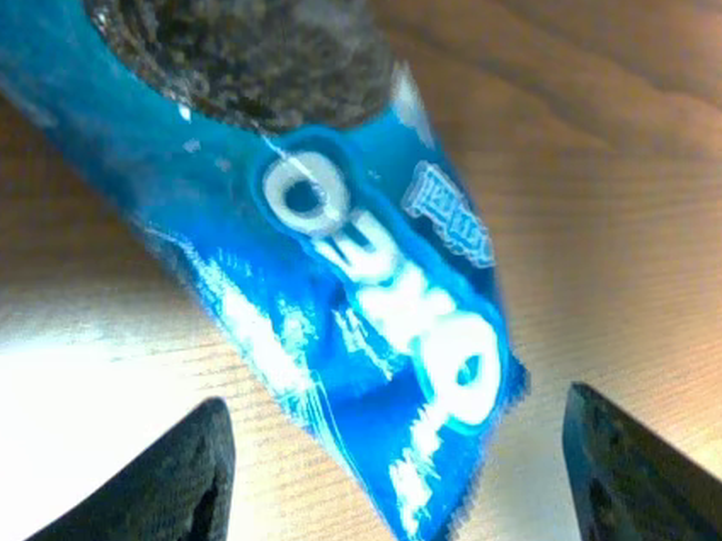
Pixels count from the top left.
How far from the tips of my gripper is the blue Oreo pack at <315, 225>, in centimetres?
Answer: approximately 3.9 centimetres
